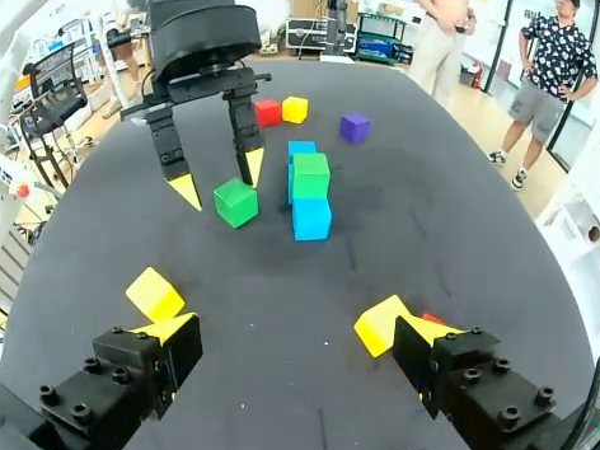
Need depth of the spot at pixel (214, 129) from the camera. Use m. 0.378
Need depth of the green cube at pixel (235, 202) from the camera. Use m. 0.233
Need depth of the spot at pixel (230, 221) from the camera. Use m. 0.246
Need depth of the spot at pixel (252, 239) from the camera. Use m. 0.244
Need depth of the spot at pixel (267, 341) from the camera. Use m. 0.183
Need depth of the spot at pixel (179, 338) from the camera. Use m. 0.084
